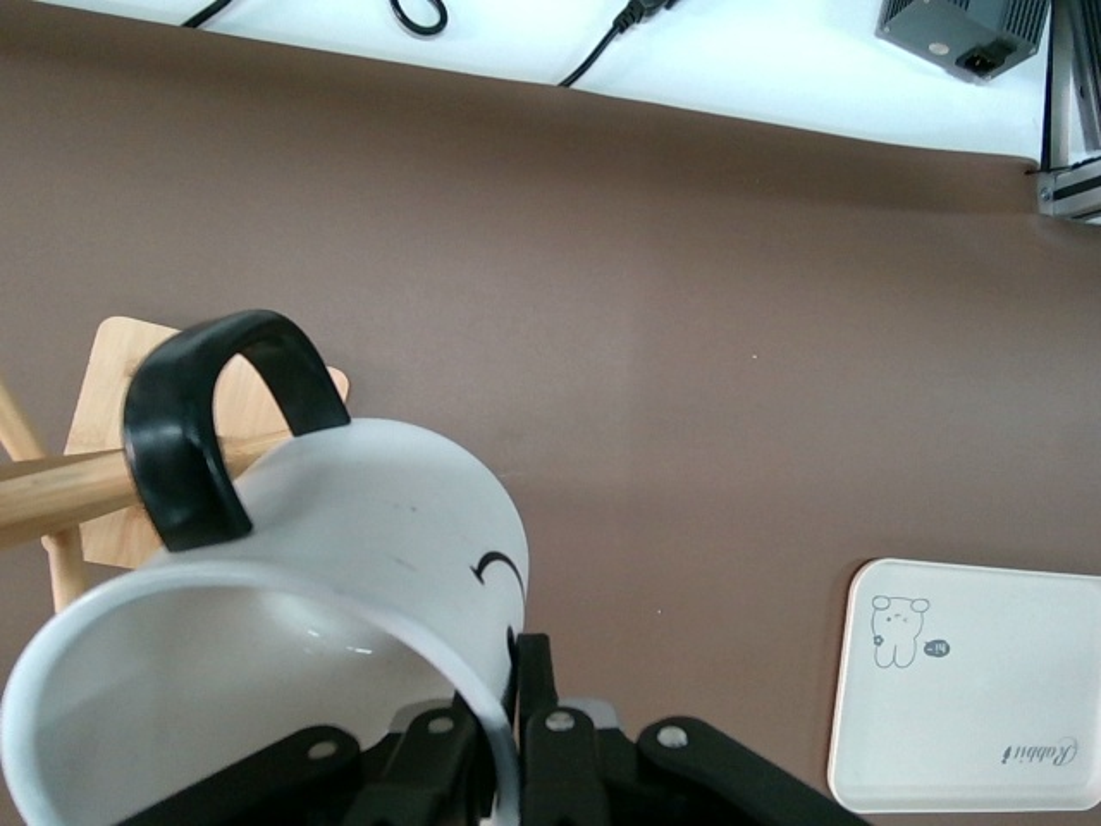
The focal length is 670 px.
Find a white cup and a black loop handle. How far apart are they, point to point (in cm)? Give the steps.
White cup: at (369, 601), depth ~ 11.0 cm
Black loop handle: at (174, 451), depth ~ 10.7 cm
Difference across the image ~ 4.0 cm
Depth difference = 11.0 - 10.7 = 0.3 cm
Distance = sqrt(difference across the image**2 + depth difference**2) = sqrt(4.0**2 + 0.3**2) = 4.0 cm
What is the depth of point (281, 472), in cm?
14.4
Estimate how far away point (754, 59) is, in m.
0.55
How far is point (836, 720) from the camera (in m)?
0.57
